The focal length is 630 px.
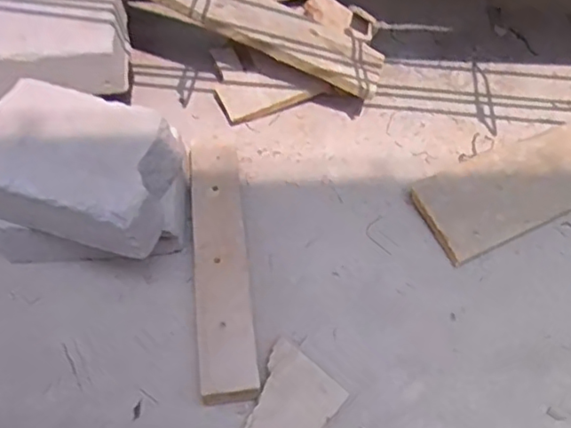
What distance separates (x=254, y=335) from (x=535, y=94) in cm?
52.4

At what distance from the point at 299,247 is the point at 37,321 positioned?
0.297 metres

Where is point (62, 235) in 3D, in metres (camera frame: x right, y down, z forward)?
(-0.228, 0.022, 0.658)

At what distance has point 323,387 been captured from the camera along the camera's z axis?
630 mm

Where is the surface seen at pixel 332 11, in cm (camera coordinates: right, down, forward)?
(6.3, -27.2, 84.3)

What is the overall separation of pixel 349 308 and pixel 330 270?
0.166 ft

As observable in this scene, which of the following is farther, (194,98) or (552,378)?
(194,98)

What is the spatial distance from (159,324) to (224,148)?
22.7 cm

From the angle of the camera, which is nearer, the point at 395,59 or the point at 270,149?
the point at 270,149

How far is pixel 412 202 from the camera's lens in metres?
0.746

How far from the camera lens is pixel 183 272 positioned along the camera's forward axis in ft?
2.304

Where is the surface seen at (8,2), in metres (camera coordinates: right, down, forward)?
(-0.310, -0.237, 0.722)

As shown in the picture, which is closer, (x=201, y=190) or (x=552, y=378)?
(x=552, y=378)

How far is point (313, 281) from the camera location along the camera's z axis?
69.9cm

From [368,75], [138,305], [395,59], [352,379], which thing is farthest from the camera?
[395,59]

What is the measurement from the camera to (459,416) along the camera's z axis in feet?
2.041

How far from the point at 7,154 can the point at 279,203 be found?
293 mm

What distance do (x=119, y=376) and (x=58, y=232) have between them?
16.0 centimetres

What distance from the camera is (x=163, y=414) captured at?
2.060 ft

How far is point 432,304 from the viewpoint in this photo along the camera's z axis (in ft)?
2.246

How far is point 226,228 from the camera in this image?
2.301 feet

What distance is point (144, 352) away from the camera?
0.666 metres

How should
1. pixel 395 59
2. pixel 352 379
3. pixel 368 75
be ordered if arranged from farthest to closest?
pixel 395 59 → pixel 368 75 → pixel 352 379
